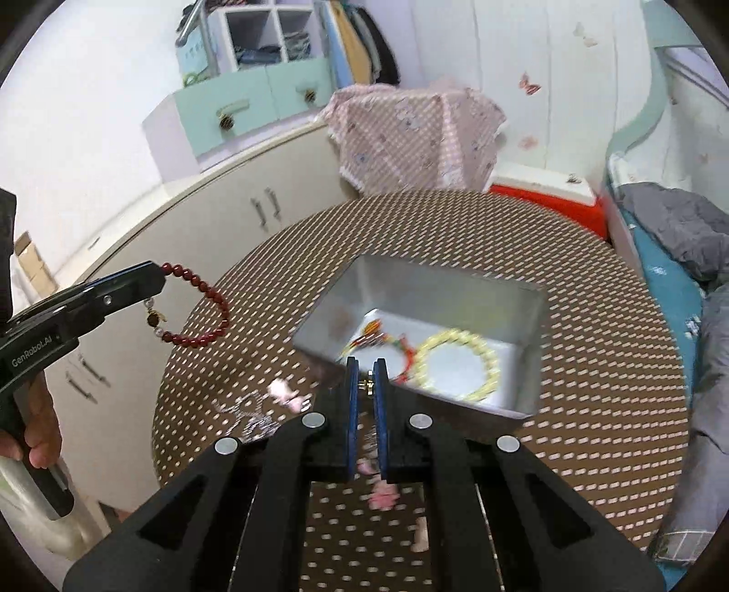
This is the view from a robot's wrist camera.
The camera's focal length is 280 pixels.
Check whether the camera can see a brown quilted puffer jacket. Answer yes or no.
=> no
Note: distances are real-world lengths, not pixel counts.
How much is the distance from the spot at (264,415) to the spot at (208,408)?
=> Roughly 5.9 centimeters in a straight line.
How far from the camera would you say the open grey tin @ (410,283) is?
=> Estimated at 21.2 centimeters.
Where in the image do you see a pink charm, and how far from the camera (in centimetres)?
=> (285,393), 20.7 centimeters
